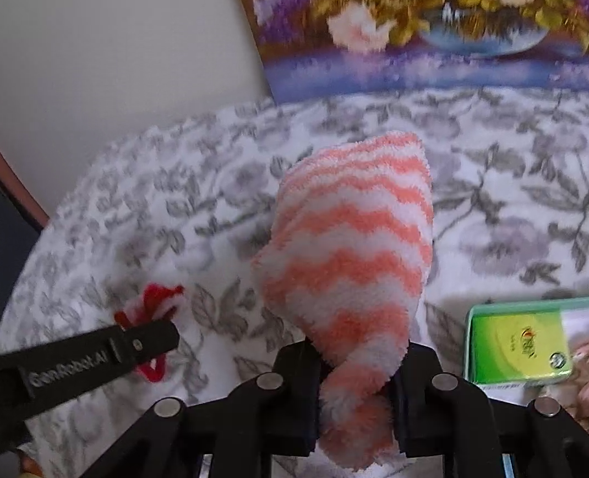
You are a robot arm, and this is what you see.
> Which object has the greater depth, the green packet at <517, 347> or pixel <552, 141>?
Pixel <552, 141>.
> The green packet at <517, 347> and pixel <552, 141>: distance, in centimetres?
About 24.3 centimetres.
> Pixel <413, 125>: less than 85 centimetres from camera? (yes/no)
Yes.
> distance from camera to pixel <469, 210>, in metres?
About 0.265 metres.
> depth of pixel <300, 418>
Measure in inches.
About 2.8 inches.
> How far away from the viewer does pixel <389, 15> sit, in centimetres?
About 34.1 centimetres.
